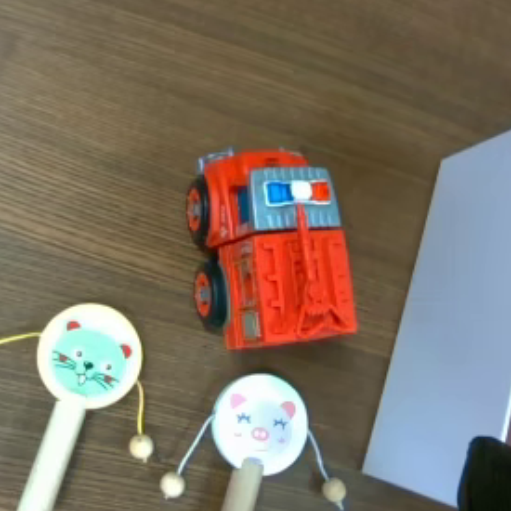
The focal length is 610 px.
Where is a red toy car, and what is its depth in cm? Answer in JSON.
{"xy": [272, 292], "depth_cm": 25.5}
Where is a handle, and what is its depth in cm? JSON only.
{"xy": [36, 504], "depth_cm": 26.5}
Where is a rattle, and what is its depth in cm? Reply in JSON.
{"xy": [259, 413], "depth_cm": 30.4}
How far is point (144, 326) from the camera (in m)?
0.307
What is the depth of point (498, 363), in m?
0.254
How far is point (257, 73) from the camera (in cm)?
34.6
